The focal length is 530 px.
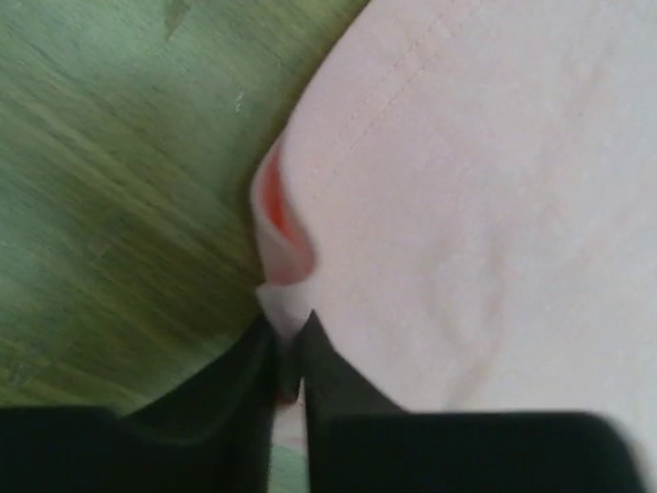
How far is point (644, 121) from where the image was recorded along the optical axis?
0.190 metres

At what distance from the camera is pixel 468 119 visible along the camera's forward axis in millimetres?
163

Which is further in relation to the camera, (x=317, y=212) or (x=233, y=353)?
(x=317, y=212)

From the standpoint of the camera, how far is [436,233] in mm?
168

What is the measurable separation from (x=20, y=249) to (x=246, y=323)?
6.2cm

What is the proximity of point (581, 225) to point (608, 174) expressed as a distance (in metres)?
0.020

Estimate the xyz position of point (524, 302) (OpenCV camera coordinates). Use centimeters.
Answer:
(7.0, 2.0, 18.8)

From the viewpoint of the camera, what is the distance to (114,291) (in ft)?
0.446

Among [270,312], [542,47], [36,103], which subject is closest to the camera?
[36,103]

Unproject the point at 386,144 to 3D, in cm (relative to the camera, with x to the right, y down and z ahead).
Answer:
(1.7, -3.0, 15.4)

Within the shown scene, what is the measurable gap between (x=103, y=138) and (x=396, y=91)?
0.081m

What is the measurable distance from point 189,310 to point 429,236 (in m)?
0.077

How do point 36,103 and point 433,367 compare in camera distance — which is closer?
point 36,103

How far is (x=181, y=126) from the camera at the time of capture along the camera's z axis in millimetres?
133

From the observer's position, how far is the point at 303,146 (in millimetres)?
145

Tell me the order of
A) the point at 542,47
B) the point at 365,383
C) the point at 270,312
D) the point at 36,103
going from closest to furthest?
1. the point at 365,383
2. the point at 36,103
3. the point at 270,312
4. the point at 542,47

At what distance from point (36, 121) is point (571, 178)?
16.5 centimetres

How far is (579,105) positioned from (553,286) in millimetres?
63

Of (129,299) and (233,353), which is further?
(129,299)

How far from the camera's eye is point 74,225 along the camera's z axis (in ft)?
0.422

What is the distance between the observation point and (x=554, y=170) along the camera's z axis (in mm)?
180

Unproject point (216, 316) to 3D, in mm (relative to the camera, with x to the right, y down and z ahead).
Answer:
(-32, 20, 148)

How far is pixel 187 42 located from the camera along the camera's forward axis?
0.424 ft
